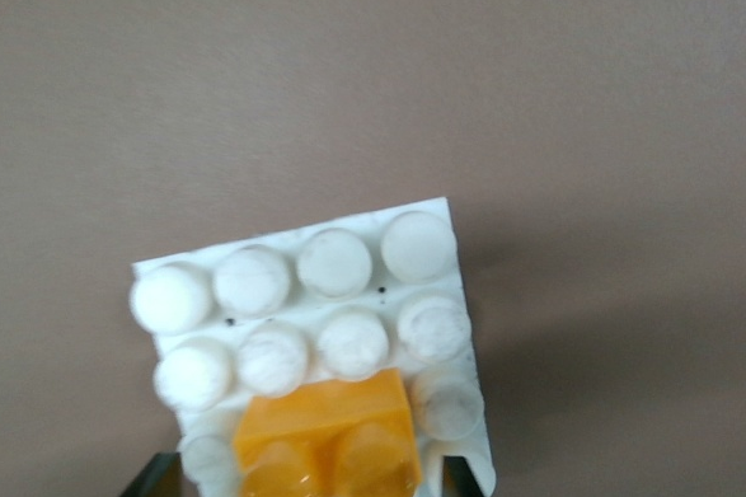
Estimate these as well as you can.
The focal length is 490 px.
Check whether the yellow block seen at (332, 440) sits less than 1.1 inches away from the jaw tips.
Yes.
